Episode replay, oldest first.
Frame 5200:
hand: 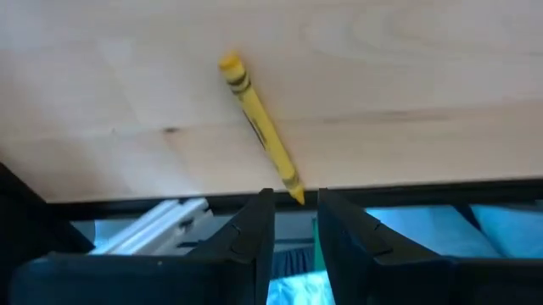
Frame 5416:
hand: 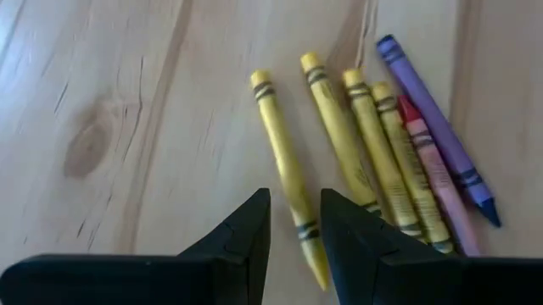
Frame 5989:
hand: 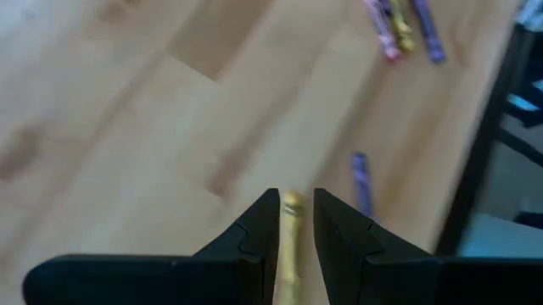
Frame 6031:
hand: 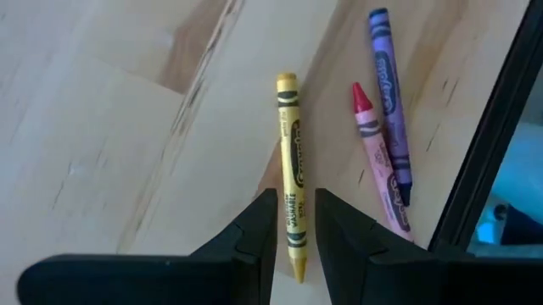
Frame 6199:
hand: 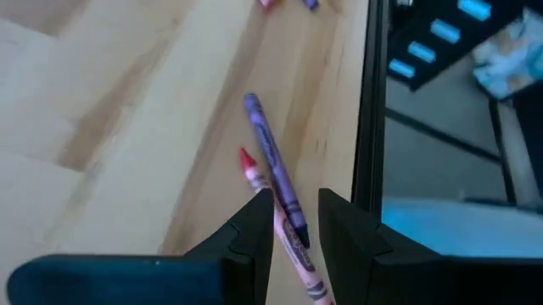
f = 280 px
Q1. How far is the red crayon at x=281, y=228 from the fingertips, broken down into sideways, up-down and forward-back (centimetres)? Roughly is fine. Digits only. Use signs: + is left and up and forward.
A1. [1, -3, 3]

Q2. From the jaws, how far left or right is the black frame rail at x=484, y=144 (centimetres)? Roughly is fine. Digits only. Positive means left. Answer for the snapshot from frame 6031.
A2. -10

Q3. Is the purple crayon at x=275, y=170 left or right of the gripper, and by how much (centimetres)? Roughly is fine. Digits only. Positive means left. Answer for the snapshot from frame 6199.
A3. 1

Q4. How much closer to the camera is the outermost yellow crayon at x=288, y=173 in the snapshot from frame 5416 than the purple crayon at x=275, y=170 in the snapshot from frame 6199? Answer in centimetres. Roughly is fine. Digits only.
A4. 4

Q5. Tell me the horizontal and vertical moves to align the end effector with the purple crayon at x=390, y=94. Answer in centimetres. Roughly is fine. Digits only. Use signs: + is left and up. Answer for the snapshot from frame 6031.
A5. [-4, 4]

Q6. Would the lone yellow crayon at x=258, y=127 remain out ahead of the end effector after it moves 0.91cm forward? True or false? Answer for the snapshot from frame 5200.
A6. true

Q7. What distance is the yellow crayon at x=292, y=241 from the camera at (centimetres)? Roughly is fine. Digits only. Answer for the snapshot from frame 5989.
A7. 17

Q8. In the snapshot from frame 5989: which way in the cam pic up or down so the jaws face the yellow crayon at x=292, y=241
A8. down

